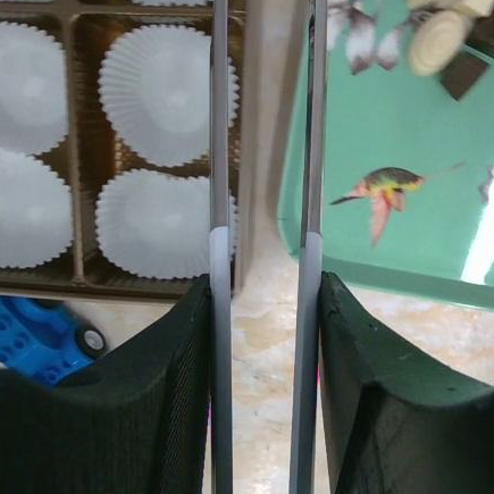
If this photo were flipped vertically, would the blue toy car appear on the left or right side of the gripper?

left

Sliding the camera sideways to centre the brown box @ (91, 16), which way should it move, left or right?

left

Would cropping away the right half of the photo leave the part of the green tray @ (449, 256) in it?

no

